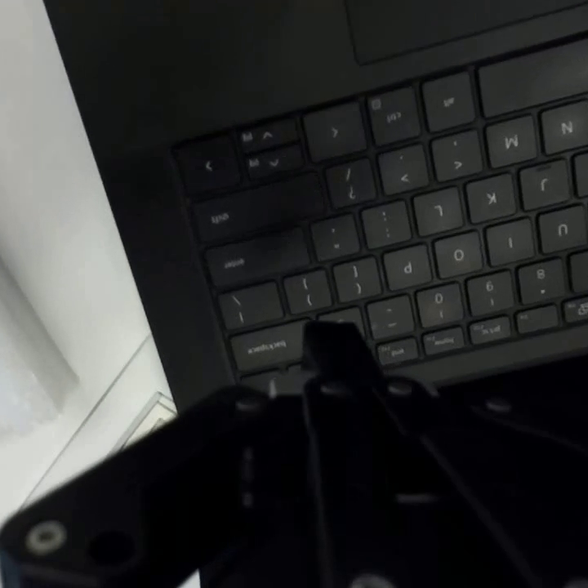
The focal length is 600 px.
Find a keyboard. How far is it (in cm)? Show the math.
Position in the image: (458, 255)
Edges: (447, 71), (512, 340)
Size in the image = √((512 - 447)² + (340 - 71)²) = 277 px
Physical size ≈ 10.6 cm
Depth = focal length × physical size / size in the image = 600 × 10.6 / 277 = 23.0 cm
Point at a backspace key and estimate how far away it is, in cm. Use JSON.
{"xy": [269, 345], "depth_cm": 23.9}
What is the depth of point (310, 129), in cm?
21.3
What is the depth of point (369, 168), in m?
0.216
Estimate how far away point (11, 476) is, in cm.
26.6
